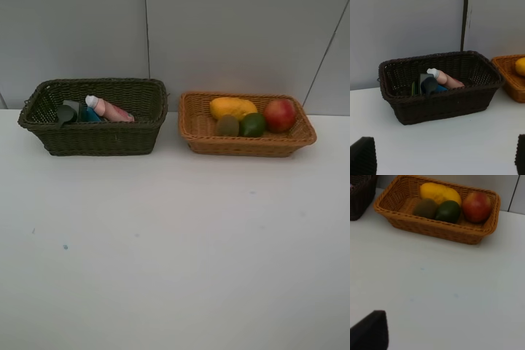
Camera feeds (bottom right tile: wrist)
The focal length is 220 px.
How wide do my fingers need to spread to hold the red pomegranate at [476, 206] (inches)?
I'd estimate 3.2 inches.
